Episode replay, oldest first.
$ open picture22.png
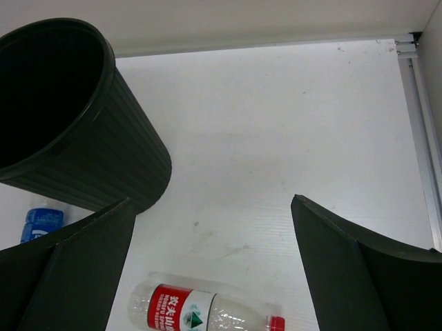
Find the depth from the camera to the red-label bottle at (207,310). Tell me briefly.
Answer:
It's 372 mm away.
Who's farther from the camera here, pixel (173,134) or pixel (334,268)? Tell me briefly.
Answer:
The more distant is pixel (173,134).
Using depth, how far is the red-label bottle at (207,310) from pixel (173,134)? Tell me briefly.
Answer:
Looks like 349 mm.
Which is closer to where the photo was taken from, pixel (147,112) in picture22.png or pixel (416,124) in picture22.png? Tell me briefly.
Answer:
Pixel (416,124) in picture22.png sits closer.
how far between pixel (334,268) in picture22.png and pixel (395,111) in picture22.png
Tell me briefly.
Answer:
I get 517 mm.
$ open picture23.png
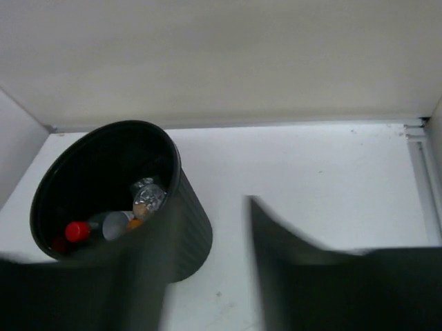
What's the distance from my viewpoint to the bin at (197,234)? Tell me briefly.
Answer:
Roughly 491 mm from the viewpoint.
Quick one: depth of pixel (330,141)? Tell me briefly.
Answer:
It's roughly 657 mm from the lens.
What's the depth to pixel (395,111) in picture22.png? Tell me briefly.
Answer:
Approximately 503 mm.
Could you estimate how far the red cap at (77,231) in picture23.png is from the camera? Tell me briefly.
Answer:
The depth is 421 mm.
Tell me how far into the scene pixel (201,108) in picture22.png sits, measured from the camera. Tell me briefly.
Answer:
Around 595 mm.
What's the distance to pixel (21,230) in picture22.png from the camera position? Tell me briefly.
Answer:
That's 555 mm.
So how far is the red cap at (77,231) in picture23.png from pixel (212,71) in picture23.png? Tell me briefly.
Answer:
Estimated: 444 mm.
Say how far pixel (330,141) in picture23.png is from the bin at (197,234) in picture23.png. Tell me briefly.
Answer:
Best guess: 394 mm.
